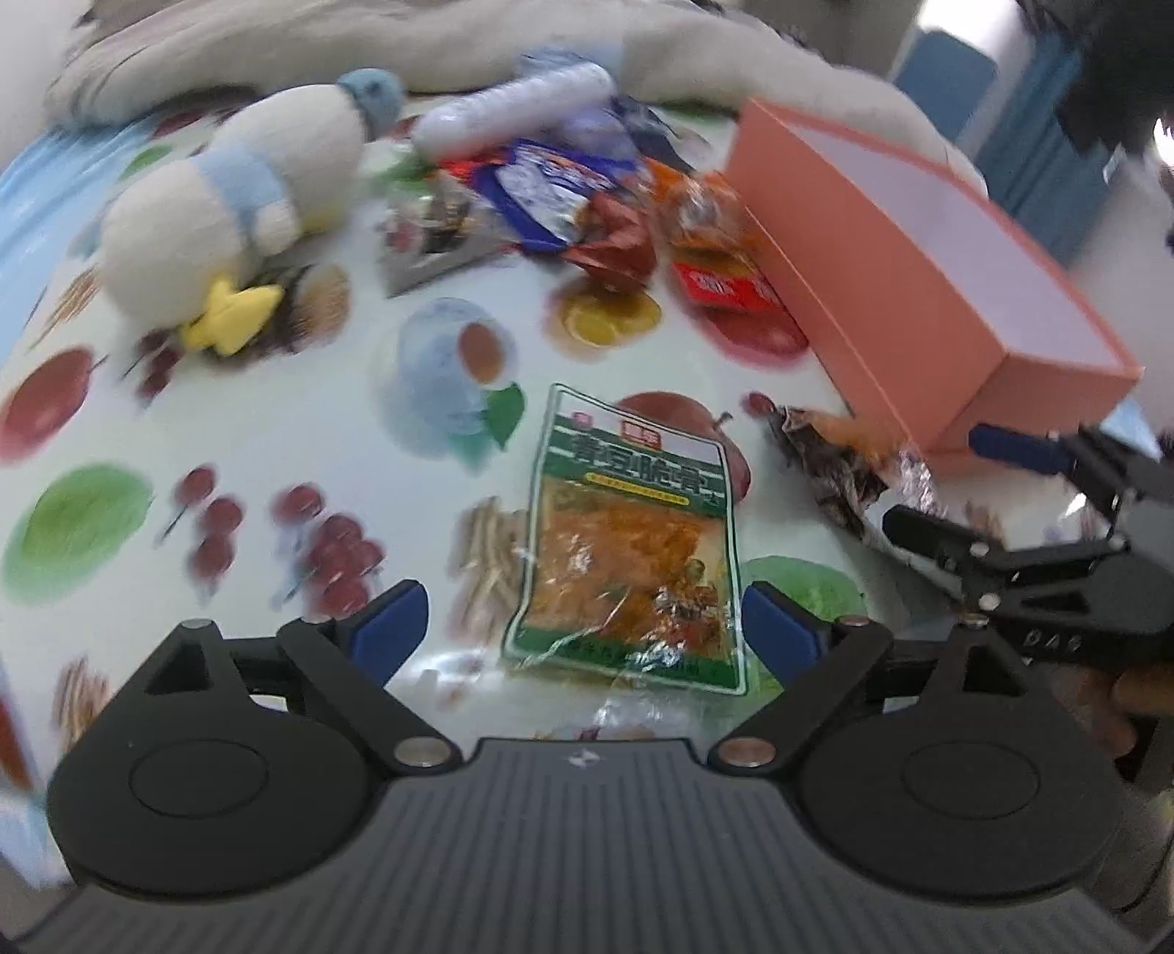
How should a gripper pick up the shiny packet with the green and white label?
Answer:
Grip it gently by its edges so the plastic isn't punctured or its contents crushed.
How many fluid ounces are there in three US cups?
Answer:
Three US cups equal 24 US fluid ounces.
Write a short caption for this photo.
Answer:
Gripper reaching for a snack packet
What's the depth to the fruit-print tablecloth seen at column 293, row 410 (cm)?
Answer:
25.8 cm
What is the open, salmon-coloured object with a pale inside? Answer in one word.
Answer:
Box
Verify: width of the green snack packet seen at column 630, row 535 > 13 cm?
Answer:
no
